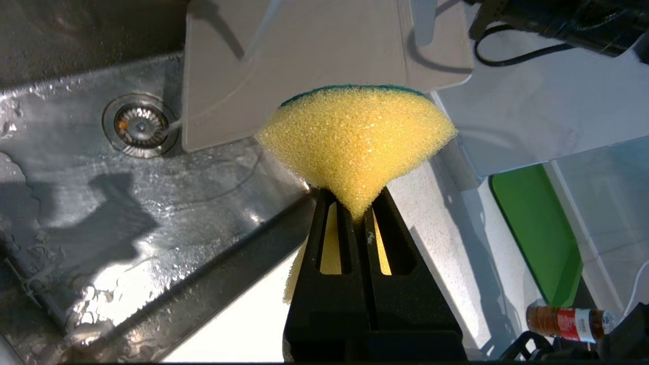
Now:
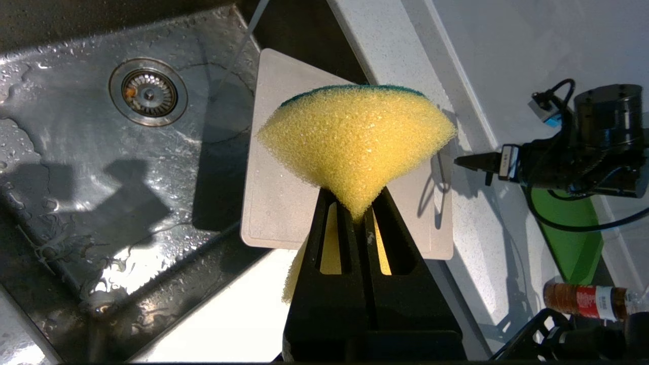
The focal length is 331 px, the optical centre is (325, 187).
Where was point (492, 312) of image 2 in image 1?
[475, 336]
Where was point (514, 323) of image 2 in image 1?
[497, 347]
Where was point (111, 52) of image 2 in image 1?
[105, 87]
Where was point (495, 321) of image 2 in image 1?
[479, 345]
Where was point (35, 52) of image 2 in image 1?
[31, 89]
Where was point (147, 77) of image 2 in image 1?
[139, 110]
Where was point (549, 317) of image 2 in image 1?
[531, 340]
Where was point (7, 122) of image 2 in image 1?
[1, 156]
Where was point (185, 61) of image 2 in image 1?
[177, 95]
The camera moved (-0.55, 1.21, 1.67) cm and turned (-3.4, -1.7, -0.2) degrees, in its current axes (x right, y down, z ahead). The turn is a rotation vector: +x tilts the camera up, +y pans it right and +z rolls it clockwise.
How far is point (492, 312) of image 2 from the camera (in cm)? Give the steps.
Match in image 1: (475, 336)
Lens distortion: small
Without the rotation = (475, 336) rotated by (3.4, 1.7, 0.2) degrees = (483, 315)
Disparity in x = 483 − 492 = -9 px, too small to triangulate
Depth ≈ 52.0 cm
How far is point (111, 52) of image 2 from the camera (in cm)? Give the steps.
Match in image 1: (105, 87)
Lens distortion: small
Without the rotation = (105, 87) rotated by (3.4, 1.7, 0.2) degrees = (115, 67)
Disparity in y = 67 − 52 = 15 px
Pixels from centre = 67 − 187 = -120 px
Depth = (focal length × move down − pixels from centre × move ahead) / disparity = (331 × 1.21 − (-120) × 1.67) / 15 = (400.51 − (-200.4)) / 15 = 600.91 / 15 = 40.1 cm
